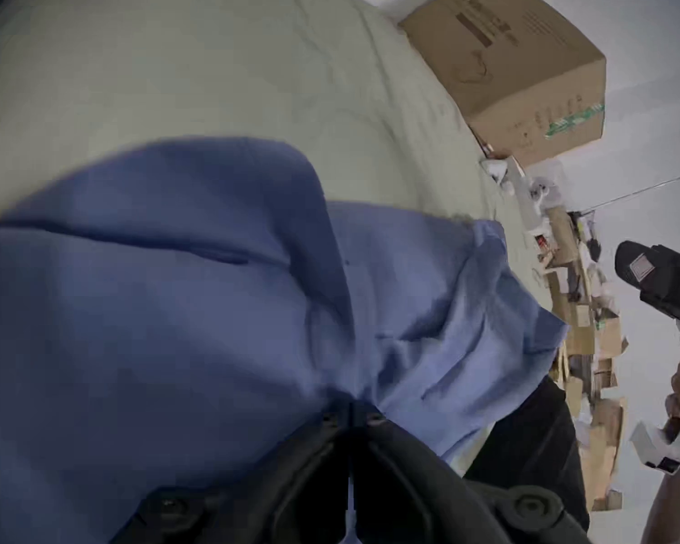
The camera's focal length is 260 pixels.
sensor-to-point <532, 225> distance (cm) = 70.1
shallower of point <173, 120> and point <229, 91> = point <173, 120>
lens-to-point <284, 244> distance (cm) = 10.7
